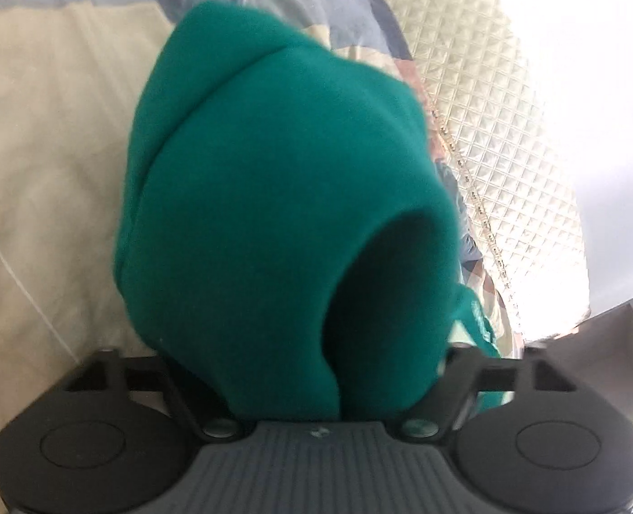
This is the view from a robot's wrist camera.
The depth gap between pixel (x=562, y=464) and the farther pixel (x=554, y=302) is 125.8 cm.
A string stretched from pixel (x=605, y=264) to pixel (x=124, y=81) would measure 189.9 cm.
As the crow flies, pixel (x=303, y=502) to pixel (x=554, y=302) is 168.0 cm.
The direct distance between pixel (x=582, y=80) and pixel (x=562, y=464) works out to 150.1 cm.
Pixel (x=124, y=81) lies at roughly 16.9 cm from the camera.
